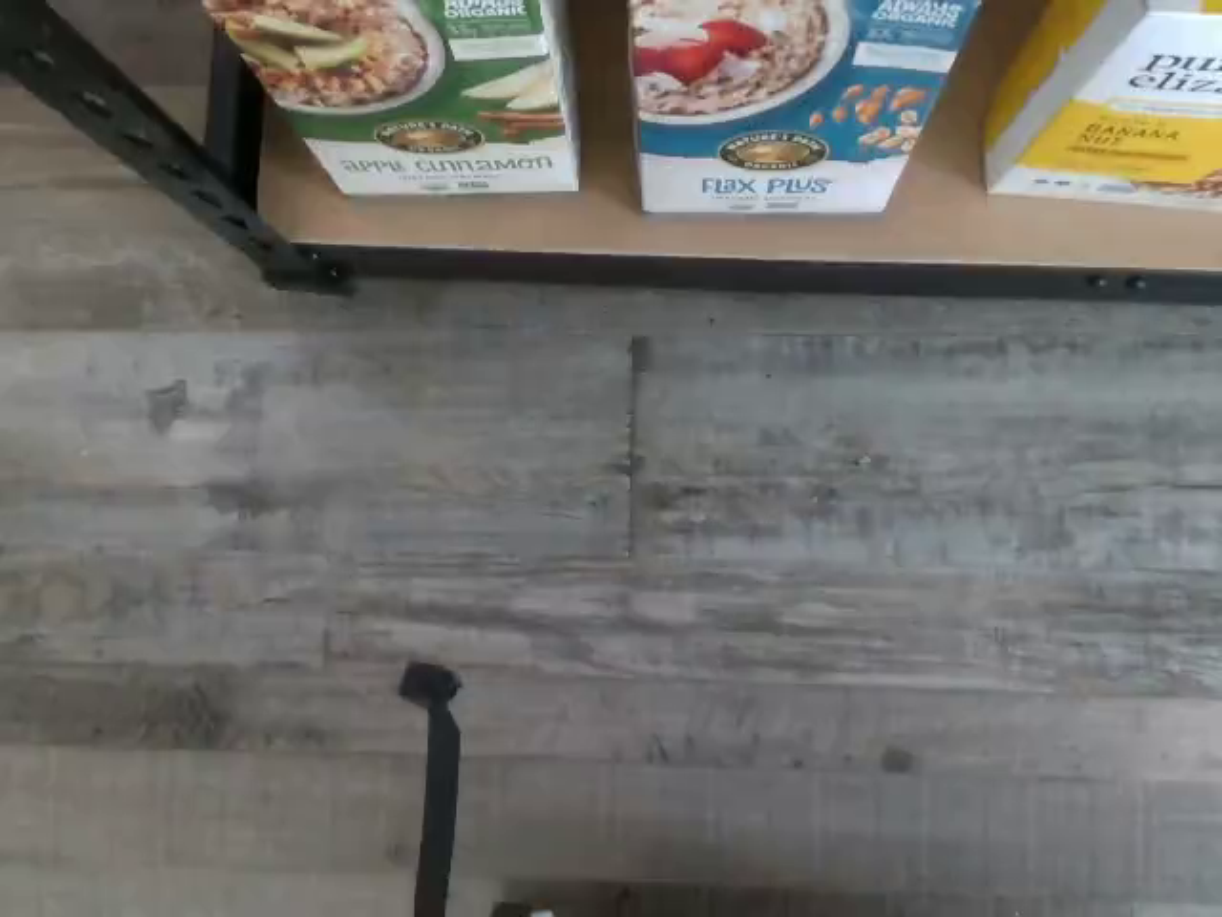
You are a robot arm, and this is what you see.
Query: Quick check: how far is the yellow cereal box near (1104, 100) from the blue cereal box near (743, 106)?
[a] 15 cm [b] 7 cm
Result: a
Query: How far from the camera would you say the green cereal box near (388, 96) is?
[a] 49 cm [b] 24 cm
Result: a
